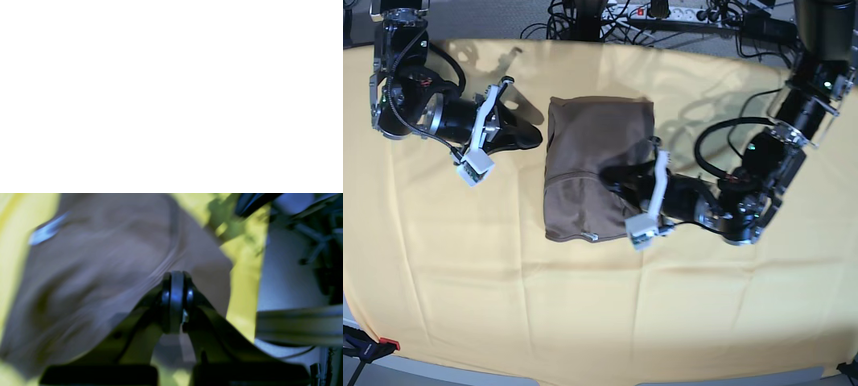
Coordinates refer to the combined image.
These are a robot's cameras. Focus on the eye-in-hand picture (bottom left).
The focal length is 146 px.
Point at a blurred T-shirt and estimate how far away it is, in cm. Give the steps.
Location: (101, 273)
Edges: (17, 295), (208, 234)
Apparent size = √((208 - 17)² + (295 - 234)²) = 201 px
Actual size ≈ 26.8 cm
Distance from the camera = focal length × actual size / apparent size = 146 × 26.8 / 201 = 19.5 cm
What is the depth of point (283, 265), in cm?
144.4
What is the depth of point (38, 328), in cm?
15.4
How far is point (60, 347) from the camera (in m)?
0.158
